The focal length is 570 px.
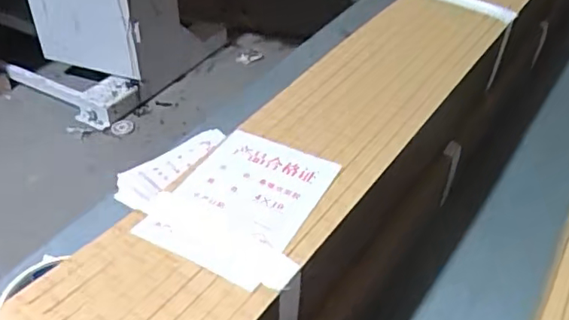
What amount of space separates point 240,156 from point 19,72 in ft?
6.501

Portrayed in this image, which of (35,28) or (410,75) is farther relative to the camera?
(35,28)

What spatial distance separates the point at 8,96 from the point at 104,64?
0.357 meters

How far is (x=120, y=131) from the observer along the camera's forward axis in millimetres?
1995

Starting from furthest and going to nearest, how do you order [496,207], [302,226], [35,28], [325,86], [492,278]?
[35,28] → [496,207] → [492,278] → [325,86] → [302,226]

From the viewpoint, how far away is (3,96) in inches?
80.78

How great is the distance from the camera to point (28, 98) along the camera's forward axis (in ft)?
6.716

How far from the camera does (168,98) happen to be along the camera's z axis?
2073 mm

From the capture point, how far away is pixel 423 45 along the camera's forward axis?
0.464 m

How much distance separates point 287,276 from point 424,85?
20.4 cm

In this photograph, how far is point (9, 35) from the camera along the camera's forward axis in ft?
7.215

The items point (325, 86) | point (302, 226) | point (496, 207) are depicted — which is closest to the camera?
point (302, 226)

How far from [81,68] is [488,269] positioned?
192.5cm

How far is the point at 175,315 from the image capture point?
266mm

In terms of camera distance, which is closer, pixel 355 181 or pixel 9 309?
pixel 9 309

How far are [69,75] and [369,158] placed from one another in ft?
6.680

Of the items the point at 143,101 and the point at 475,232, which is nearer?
the point at 475,232

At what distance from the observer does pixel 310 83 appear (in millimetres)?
421

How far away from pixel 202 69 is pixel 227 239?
2255 millimetres

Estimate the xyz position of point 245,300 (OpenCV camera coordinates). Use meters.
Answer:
(-0.019, 0.068, 0.274)

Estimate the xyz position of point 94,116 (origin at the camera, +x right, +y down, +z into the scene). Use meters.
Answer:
(-0.666, -0.153, 1.993)

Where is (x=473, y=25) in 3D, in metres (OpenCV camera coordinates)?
(0.167, -0.119, 0.499)

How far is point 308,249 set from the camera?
29.9 cm
